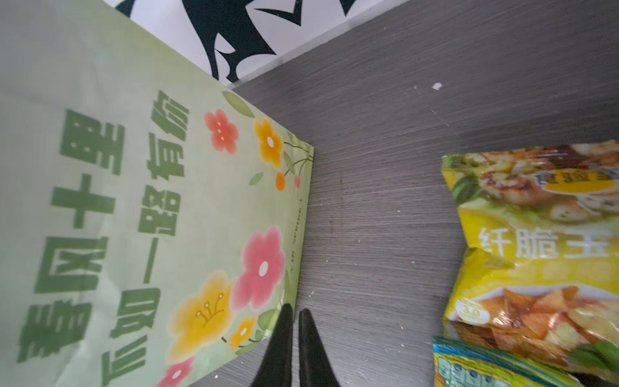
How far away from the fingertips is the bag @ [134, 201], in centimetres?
9.2 centimetres

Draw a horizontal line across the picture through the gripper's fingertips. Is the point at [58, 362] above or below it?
below

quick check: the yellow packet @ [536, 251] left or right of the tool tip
right

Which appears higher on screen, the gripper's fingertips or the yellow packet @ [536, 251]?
the yellow packet @ [536, 251]

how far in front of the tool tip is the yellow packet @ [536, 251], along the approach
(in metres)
0.035 metres

